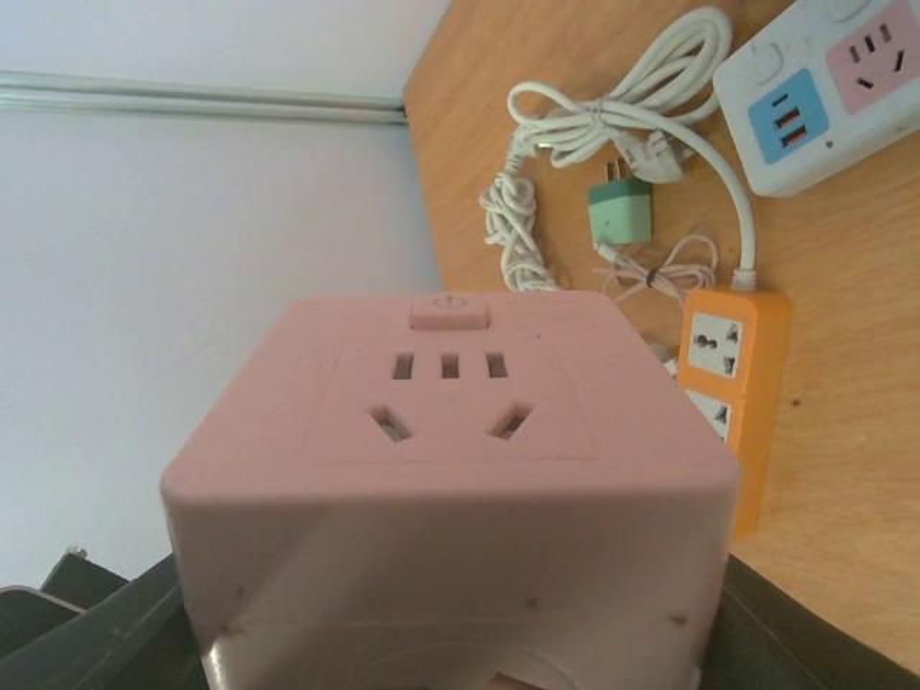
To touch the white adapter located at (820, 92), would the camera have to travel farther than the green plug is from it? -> no
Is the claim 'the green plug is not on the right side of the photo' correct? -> no
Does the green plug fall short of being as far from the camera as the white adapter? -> no
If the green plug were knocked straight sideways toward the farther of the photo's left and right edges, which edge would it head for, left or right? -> left
